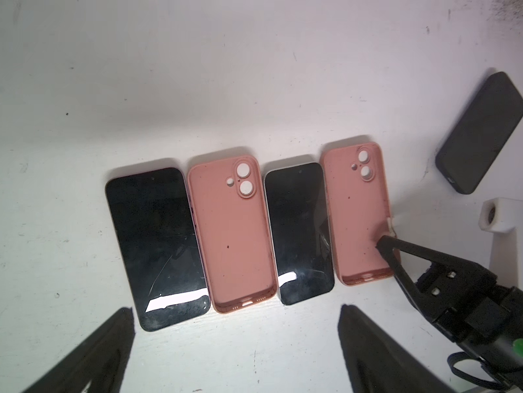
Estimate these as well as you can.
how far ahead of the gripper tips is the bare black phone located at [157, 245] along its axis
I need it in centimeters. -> The bare black phone located at [157, 245] is 11.1 cm ahead.
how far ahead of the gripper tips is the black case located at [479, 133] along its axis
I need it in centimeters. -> The black case located at [479, 133] is 23.8 cm ahead.
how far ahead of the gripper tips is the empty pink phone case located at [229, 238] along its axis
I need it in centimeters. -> The empty pink phone case located at [229, 238] is 12.9 cm ahead.
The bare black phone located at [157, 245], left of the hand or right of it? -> Easy: left.
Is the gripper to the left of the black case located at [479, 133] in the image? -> Yes
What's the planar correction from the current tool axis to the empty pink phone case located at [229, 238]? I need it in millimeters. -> The sideways and vertical offset from the gripper's axis to the empty pink phone case located at [229, 238] is 10 mm to the left and 59 mm down.
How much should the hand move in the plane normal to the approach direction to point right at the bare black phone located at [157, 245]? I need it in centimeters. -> To line the gripper up with the bare black phone located at [157, 245] in its own frame, it should move 8.1 cm to the left and 5.3 cm down.
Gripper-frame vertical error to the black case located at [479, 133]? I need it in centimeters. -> The up/down move of the end effector in its own frame that lines it up with the black case located at [479, 133] is 2.2 cm up.
